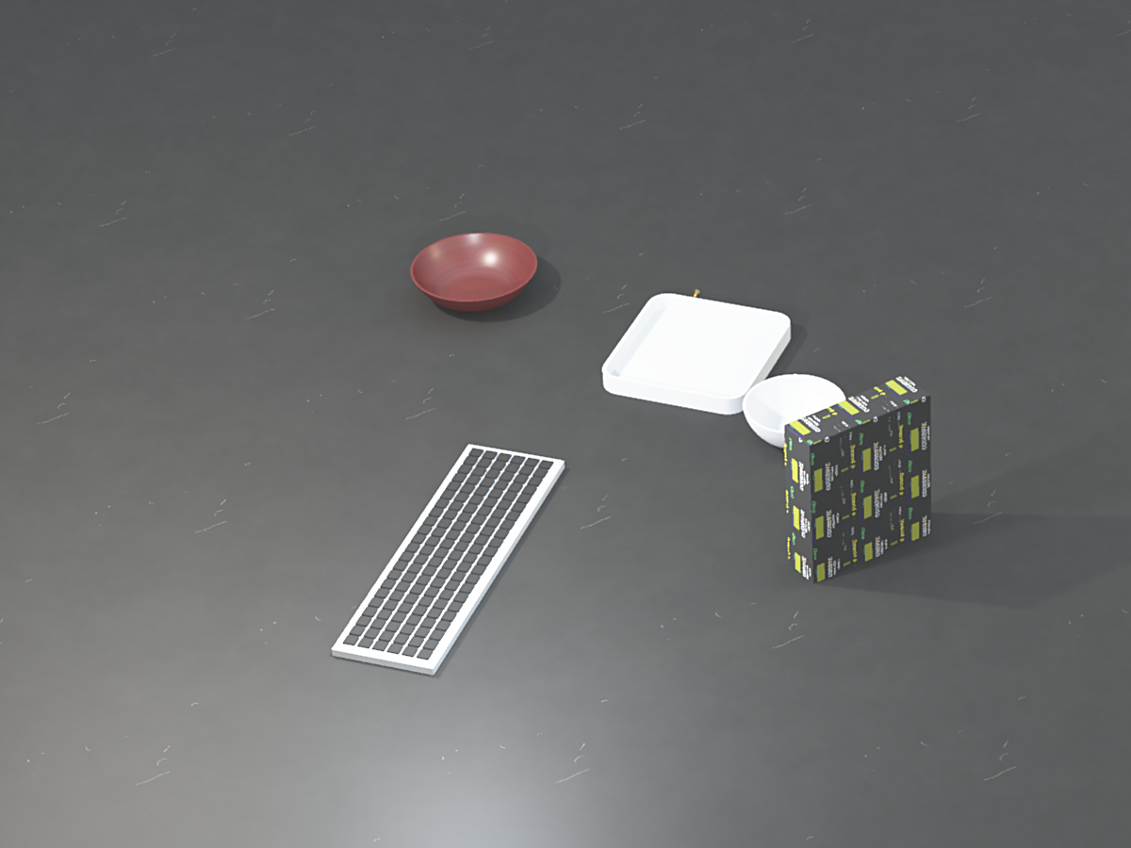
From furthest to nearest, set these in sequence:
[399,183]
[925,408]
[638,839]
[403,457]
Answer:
[399,183] → [403,457] → [925,408] → [638,839]

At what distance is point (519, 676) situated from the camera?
176.27 inches

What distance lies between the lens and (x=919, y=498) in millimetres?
4618

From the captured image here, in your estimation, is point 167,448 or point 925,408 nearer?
point 925,408

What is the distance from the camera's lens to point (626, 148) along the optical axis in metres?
5.449

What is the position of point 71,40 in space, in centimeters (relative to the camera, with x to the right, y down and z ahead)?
(-75.3, -58.5, 581.0)

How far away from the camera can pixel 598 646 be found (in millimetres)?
4515

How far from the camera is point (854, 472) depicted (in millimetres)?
4534

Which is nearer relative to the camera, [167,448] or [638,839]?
[638,839]

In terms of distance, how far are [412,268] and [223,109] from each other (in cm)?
61.0

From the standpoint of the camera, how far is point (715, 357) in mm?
4994

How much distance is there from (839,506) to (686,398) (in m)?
0.414

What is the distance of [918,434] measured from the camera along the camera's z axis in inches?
179.64

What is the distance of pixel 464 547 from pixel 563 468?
21.2cm

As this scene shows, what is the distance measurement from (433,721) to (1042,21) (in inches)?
70.66

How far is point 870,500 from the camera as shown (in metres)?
4.573

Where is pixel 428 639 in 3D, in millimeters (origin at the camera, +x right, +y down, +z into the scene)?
(-162, 255, 4519)
